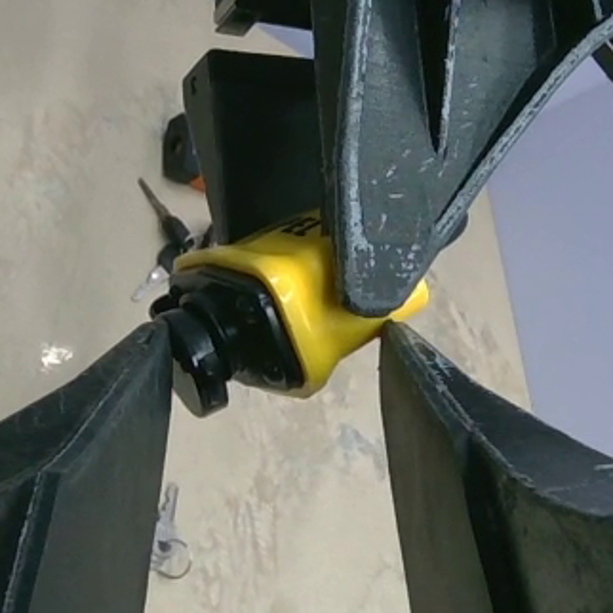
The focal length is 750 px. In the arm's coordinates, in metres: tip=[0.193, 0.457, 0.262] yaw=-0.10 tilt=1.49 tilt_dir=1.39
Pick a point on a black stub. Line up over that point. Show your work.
Black stub: pixel (200, 353)
Going straight down, the gripper lands at: (274, 337)
Gap right in the image ≈ -0.015 m
Gap up in the image ≈ -0.008 m
Image right, in the arm's axes = (cos(yaw), sin(yaw)) = (cos(-0.10), sin(-0.10)) = (0.995, -0.100)
Image up, in the arm's axes = (-sin(yaw), cos(yaw)) = (0.100, 0.995)
Move = gap right * image right + gap up * image up = -0.015 * (0.995, -0.100) + (-0.008) * (0.100, 0.995) = (-0.016, -0.006) m
Goal = tip + move = (0.193, 0.457) + (-0.016, -0.006) = (0.177, 0.451) m
Distance to move = sqrt((-0.016)^2 + (-0.006)^2) = 0.017 m
Lined up to begin with (within 0.02 m)? 0.017 < 0.02, so yes
